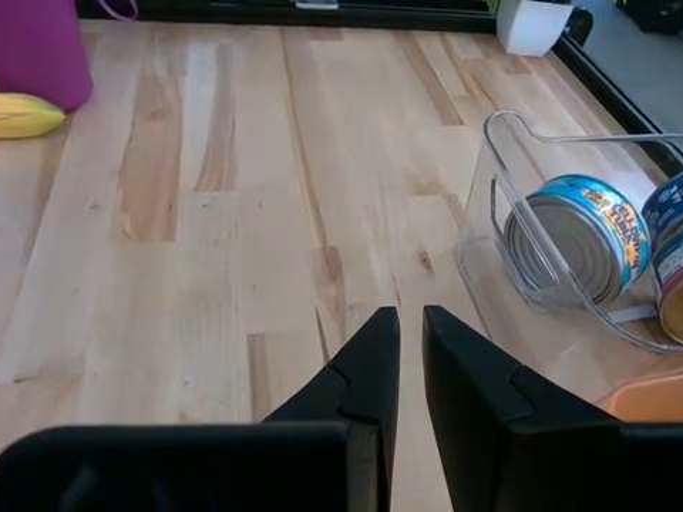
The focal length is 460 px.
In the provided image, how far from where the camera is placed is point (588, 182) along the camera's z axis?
268 mm

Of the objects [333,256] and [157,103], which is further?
[157,103]

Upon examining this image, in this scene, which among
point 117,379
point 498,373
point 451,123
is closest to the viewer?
point 498,373

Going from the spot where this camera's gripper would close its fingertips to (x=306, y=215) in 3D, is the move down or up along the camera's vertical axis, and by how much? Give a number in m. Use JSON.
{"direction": "up", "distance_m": 0.048}

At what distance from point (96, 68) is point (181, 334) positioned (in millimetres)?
314

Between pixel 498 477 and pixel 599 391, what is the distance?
0.262 metres

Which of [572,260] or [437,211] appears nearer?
[572,260]

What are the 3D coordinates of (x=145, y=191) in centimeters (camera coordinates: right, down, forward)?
(-14.5, -4.8, 35.5)

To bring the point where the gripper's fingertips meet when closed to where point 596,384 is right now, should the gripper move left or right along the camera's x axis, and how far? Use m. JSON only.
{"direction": "right", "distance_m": 0.142}

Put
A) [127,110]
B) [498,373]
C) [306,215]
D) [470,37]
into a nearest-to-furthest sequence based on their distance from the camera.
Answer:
1. [498,373]
2. [306,215]
3. [127,110]
4. [470,37]

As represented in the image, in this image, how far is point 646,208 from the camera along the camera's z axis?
13.24 inches

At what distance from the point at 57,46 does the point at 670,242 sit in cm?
46.8

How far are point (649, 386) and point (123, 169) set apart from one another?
37.4 cm

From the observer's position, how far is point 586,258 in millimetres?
265

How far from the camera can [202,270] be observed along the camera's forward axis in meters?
0.312

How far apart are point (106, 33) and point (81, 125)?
163 mm

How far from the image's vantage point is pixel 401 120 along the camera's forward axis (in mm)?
445

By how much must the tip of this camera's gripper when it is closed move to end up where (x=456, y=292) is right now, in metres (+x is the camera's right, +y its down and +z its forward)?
(0.061, 0.007, 0.209)

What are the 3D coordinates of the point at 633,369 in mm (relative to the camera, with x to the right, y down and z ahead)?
(191, 74, 287)

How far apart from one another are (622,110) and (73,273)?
0.535 metres

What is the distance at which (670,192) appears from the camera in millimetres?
314

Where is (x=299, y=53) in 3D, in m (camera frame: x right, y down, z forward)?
(-0.045, -0.223, 0.510)

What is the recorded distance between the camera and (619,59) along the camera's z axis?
252.2 centimetres

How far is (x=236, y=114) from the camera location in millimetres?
427

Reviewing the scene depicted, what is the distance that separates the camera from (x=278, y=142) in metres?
0.405

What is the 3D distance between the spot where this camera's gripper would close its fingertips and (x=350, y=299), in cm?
19.9

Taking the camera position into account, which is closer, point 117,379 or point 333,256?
point 117,379
